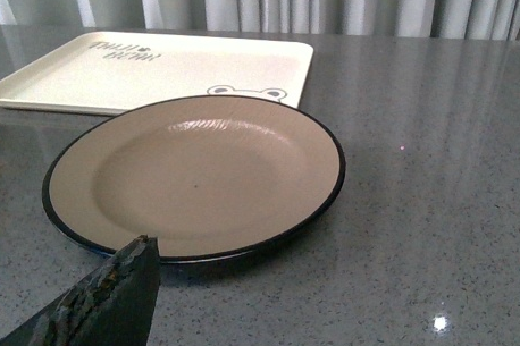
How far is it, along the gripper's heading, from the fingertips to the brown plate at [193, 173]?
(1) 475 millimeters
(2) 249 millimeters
(2)
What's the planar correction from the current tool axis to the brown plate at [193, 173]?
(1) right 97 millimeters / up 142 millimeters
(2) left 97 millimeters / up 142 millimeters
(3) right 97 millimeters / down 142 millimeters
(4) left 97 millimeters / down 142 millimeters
(4)
